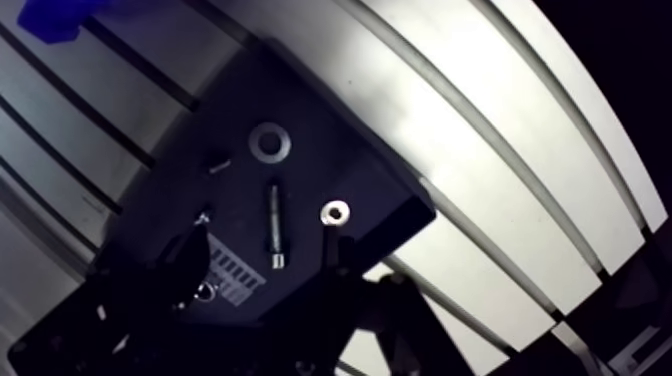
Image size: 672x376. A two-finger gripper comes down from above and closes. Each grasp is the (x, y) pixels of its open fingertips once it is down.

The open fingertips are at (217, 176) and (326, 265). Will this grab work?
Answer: No

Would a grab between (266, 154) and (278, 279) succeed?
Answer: Yes

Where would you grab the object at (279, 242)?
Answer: [[252, 223], [302, 221]]

